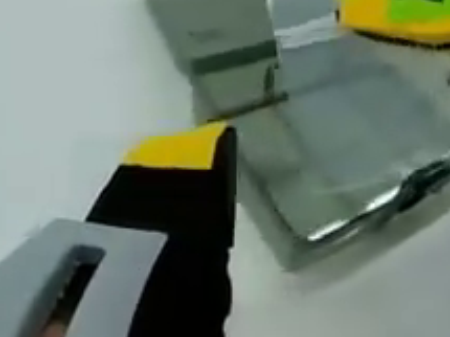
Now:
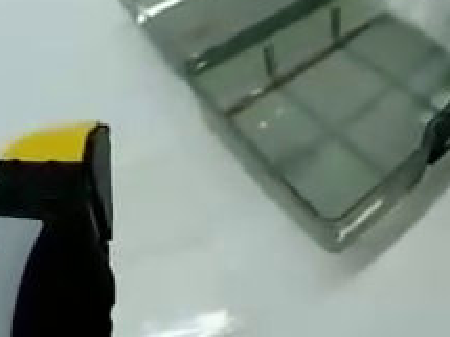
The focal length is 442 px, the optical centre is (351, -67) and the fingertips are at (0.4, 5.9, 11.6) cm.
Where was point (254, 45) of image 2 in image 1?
[260, 60]
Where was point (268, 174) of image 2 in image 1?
[250, 182]
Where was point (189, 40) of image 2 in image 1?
[198, 39]
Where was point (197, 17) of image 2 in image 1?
[210, 19]
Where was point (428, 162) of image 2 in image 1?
[398, 209]
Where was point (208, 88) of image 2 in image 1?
[208, 89]
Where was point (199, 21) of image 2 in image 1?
[212, 24]
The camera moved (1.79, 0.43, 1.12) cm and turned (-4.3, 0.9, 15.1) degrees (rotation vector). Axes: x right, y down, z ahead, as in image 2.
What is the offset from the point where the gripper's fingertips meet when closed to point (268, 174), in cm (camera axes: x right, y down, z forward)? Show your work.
In image 1: (250, 182)
Lens distortion: too large to triangulate
Depth: about 16.2 cm
Right of the camera: about -3.4 cm
Down from the camera: about 10.0 cm
Offset = (right, down, depth) - fingertips = (-3.4, 10.0, 16.2) - (0.4, 5.9, 11.6) = (-3.8, 4.1, 4.6) cm
Between the fingers? no
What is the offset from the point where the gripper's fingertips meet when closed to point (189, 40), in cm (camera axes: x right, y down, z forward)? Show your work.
In image 1: (198, 39)
Lens distortion: too large to triangulate
Depth: about 24.2 cm
Right of the camera: about -9.5 cm
Down from the camera: about 6.3 cm
Offset = (right, down, depth) - fingertips = (-9.5, 6.3, 24.2) - (0.4, 5.9, 11.6) = (-9.9, 0.4, 12.6) cm
Between the fingers? no
